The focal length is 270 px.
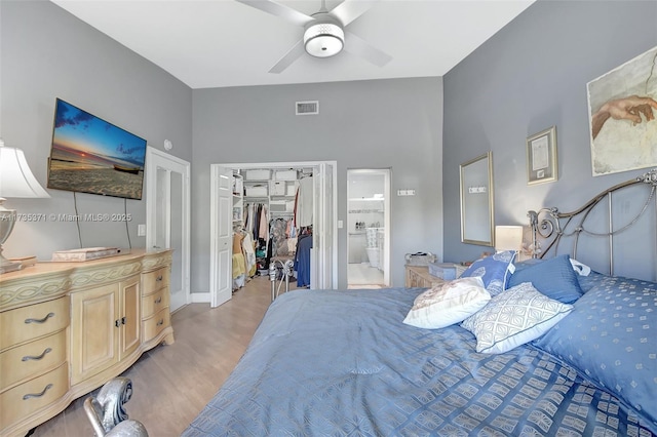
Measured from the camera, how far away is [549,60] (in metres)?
1.94

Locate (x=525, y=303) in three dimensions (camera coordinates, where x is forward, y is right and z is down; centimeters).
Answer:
(112, 82, 36)

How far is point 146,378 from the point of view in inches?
79.7

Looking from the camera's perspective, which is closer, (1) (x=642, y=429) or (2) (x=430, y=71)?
(1) (x=642, y=429)

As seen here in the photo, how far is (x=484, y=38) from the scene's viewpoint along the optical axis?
263 cm

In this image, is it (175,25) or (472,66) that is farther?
(472,66)

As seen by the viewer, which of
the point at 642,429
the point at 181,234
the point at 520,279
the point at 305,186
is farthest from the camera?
the point at 305,186

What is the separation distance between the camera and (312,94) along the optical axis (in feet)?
12.0

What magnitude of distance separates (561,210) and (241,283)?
4320 millimetres

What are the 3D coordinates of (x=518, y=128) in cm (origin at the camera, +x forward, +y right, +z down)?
(223, 160, -75)

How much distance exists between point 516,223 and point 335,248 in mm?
2084

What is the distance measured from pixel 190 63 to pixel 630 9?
3682 mm

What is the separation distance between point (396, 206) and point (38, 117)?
3491 mm

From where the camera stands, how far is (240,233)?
16.0 ft

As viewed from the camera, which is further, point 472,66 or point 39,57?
point 472,66

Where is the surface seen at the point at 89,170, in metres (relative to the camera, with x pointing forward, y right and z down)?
(2.25, -2.02, -0.40)

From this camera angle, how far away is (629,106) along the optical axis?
1.41 metres

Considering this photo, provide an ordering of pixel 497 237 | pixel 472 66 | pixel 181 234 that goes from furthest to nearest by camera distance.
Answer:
pixel 181 234 → pixel 472 66 → pixel 497 237

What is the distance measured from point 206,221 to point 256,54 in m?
2.22

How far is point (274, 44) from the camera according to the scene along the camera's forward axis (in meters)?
2.72

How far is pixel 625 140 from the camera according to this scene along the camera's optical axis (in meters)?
1.42

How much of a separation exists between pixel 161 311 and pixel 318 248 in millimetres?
1893

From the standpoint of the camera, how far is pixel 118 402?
60cm
